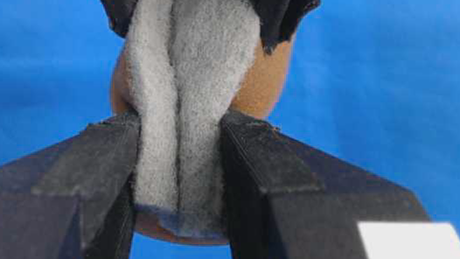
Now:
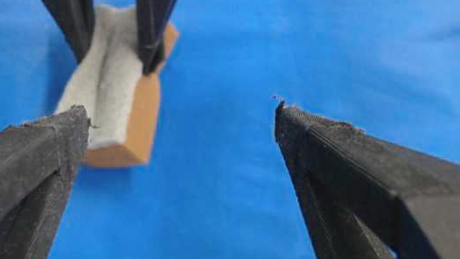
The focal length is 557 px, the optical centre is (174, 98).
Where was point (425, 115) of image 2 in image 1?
out of view
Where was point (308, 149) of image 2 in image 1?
on the gripper
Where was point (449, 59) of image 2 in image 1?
out of view
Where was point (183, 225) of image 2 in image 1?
out of view
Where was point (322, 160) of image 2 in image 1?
on the gripper
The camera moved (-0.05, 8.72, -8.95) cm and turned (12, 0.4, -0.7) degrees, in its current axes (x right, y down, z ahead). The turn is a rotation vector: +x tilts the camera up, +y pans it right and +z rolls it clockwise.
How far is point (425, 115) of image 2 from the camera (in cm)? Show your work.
Match in image 1: out of view, so can't triangulate
Depth ~ 34.5 cm
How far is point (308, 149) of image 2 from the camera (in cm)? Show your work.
Match in image 1: it moves with the camera, so can't triangulate
Depth ~ 13.7 cm
